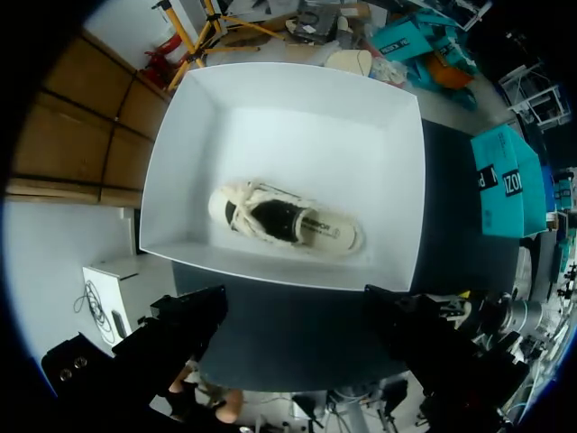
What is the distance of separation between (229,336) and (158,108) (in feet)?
4.43

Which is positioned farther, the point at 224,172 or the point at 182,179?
the point at 224,172

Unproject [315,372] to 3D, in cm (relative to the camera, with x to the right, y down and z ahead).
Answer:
(4.9, 35.3, 34.7)

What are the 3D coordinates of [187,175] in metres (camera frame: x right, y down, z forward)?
(-0.200, -0.089, 0.311)

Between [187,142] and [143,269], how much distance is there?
1300 mm

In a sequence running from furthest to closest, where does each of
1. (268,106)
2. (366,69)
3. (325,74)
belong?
(366,69) → (268,106) → (325,74)

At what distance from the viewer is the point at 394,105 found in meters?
0.25

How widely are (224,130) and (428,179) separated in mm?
456

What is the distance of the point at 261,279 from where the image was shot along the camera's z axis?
0.20 metres

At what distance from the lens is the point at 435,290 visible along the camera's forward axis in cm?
34.5

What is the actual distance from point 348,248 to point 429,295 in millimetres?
264

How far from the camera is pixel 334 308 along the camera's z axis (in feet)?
1.13

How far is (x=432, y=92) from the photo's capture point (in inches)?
37.69

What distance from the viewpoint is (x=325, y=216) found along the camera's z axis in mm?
319

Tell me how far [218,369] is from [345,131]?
24.66 inches

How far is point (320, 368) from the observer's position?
1.137 feet

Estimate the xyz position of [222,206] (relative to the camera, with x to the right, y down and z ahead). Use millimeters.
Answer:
(-116, -26, 290)

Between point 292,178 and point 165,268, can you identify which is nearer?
point 292,178

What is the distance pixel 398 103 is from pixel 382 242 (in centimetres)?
24.3

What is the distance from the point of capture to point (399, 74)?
3.047 ft

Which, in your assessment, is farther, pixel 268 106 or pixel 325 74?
pixel 268 106

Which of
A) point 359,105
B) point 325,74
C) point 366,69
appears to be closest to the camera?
point 325,74

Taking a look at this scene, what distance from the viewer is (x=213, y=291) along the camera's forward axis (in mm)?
90
